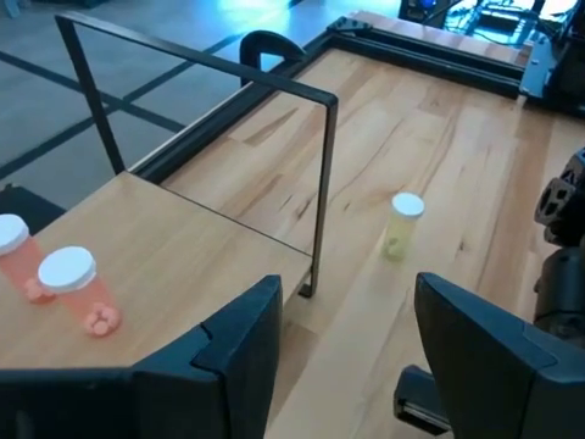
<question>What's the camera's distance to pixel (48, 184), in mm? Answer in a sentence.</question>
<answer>The z-distance from the camera to pixel (48, 184) is 1640 millimeters.</answer>
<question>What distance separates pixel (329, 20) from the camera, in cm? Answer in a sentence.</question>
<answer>In this image, the depth of pixel (329, 20) is roughly 287.6 centimeters.</answer>
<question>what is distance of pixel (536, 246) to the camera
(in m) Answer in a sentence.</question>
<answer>The estimated depth of pixel (536, 246) from the camera is 0.371 meters.</answer>
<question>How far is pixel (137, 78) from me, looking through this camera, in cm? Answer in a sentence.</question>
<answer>Pixel (137, 78) is at a depth of 224.0 centimeters.</answer>
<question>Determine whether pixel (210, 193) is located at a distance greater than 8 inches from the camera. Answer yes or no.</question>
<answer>Yes.</answer>
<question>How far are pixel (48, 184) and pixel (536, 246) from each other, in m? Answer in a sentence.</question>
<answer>The direct distance between pixel (48, 184) and pixel (536, 246) works out to 1.772 meters.</answer>
